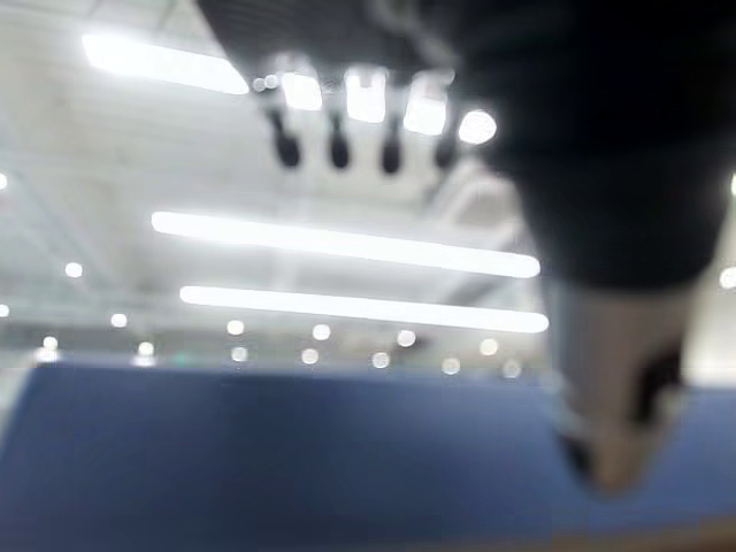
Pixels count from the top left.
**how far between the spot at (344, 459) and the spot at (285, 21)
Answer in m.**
Straight line: 0.118 m.

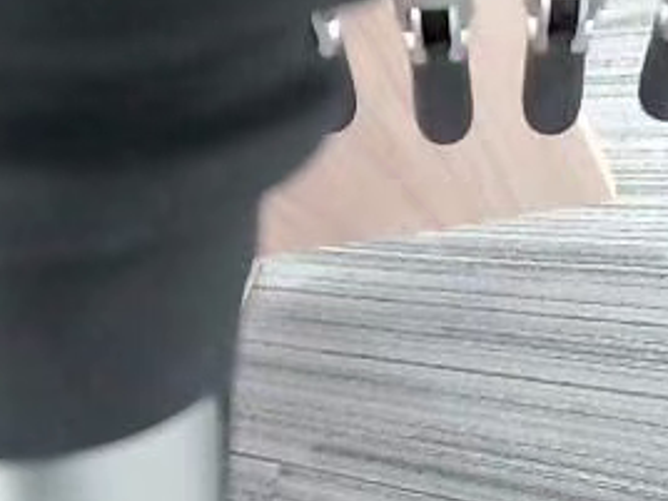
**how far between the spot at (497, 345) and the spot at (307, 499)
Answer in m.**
Straight line: 0.224 m.

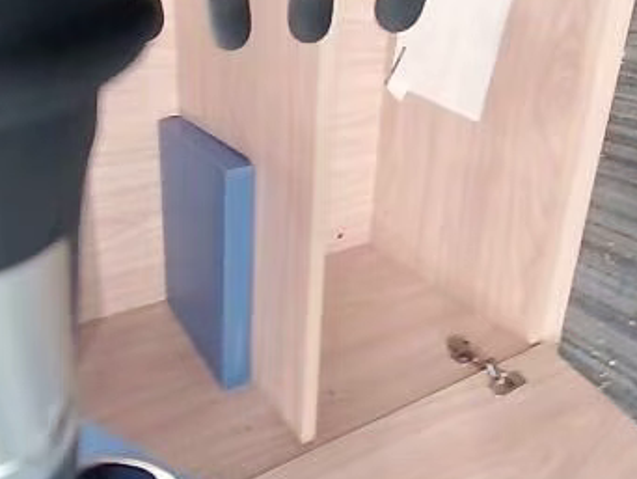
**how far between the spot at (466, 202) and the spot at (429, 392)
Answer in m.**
Straight line: 0.255 m.

